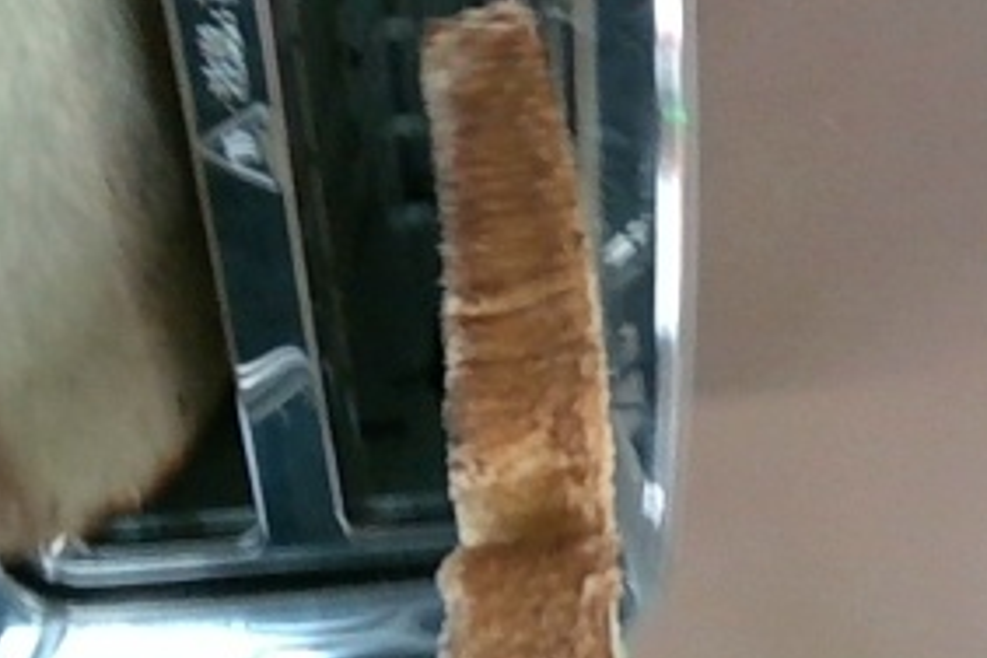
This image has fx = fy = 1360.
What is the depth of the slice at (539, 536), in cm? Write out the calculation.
Actual size: about 1.4 cm
Opposite edges: (458, 540), (616, 534)
Size in pixels = sqrt((616 - 458)^2 + (540 - 534)^2) = 158 px
Depth = focal length * actual size / size in pixels = 1360 * 1.4 / 158 = 12.1 cm
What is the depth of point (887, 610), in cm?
54.2
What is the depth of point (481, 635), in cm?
11.9
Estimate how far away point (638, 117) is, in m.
0.234
